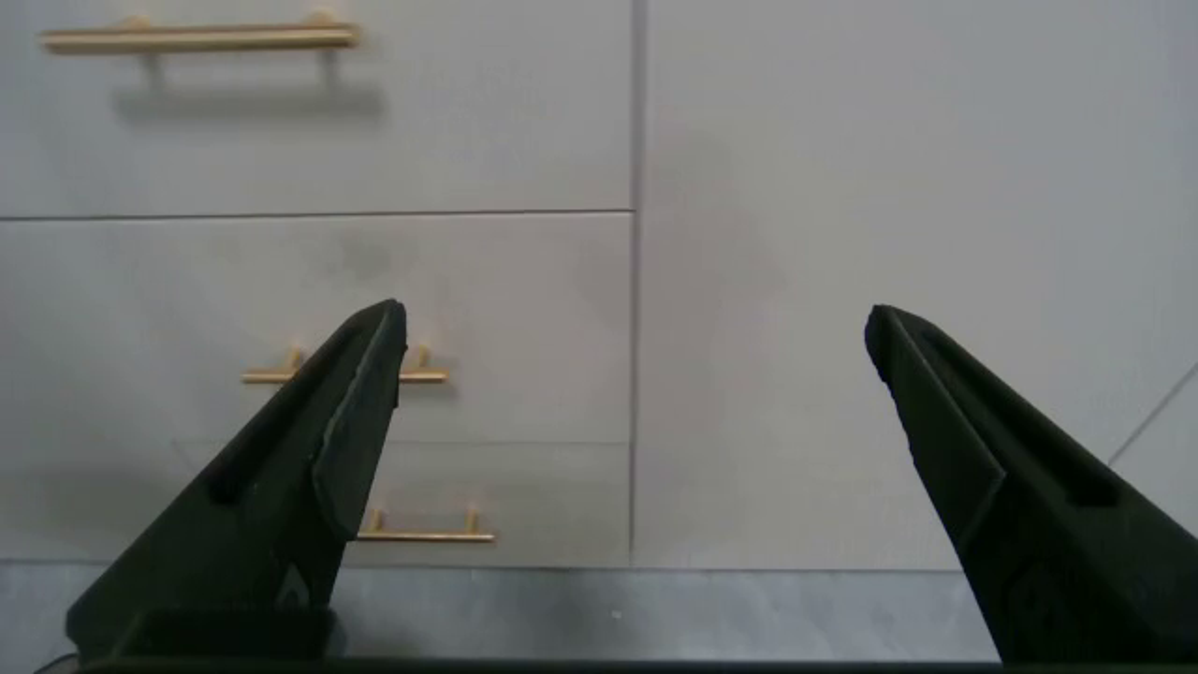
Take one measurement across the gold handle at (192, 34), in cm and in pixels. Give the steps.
True span ≈ 14.7 cm
Endpoints: (41, 39), (358, 29)
Apparent span = √((358 − 41)² + (39 − 29)²) = 317 px
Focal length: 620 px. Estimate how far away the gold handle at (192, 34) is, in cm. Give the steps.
Depth = focal length × true span ÷ apparent span = 620 × 14.7 ÷ 317 = 28.8 cm
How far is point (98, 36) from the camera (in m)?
0.291
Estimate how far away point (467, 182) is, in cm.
37.1
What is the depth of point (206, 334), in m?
0.458
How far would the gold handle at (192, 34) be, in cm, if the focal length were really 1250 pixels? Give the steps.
Depth = focal length × true span ÷ apparent span = 1250 × 14.7 ÷ 317 = 58.0 cm
